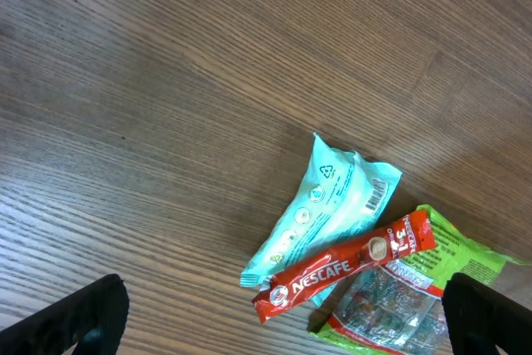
Should someone behind the camera, looking the same way, grab the teal packet located at (349, 185) with their right or left hand if they want to reach across their body? Left
Should a person facing the camera turn right to look at the barcode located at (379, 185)? No
Does dragging the barcode rightward take it away from the middle of the image? Yes
From the camera's perspective, should a hand pushing the teal packet located at (349, 185) sideways away from the gripper start on its left or right side? Left
Laying a cloth over one half of the frame, right or left, which half leaves the green packet located at (386, 320) uncovered? Left
